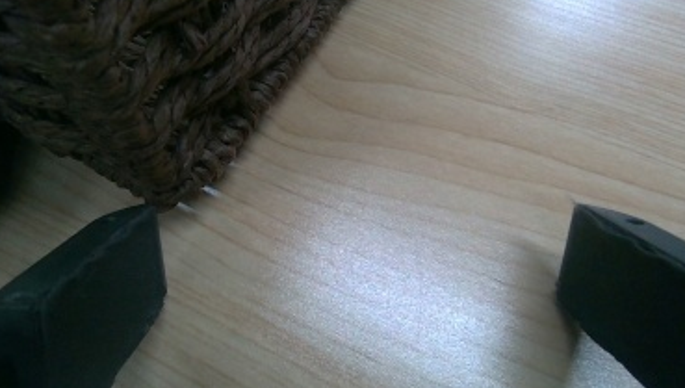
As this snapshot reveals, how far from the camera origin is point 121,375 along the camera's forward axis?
0.088m

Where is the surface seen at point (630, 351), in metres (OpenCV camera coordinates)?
(0.049, 0.027, 0.071)

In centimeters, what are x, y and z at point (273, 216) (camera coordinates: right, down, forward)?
(-1.8, 0.6, 10.6)

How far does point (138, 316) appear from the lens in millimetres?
74

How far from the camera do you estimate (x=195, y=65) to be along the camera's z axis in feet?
0.264

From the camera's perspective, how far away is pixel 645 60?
133 millimetres

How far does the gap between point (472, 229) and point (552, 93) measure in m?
0.054

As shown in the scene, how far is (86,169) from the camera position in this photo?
11.0 centimetres

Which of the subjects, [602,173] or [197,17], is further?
[602,173]

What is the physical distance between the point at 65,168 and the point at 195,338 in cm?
6.3

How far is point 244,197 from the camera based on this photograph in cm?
10.8

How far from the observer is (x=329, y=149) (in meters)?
0.115

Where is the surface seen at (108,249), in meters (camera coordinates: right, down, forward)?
(-0.039, 0.009, 0.065)

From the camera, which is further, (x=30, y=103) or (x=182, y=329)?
(x=182, y=329)

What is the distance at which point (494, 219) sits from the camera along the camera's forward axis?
0.107m

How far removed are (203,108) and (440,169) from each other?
6.4 centimetres

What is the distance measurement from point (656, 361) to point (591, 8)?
0.123m

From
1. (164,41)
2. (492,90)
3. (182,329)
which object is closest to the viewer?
(164,41)

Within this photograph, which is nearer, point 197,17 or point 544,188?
point 197,17

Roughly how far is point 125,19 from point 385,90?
7.9 cm

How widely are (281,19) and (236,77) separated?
1.8cm

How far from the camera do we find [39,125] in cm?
7.5

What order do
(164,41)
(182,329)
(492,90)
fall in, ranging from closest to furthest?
(164,41), (182,329), (492,90)
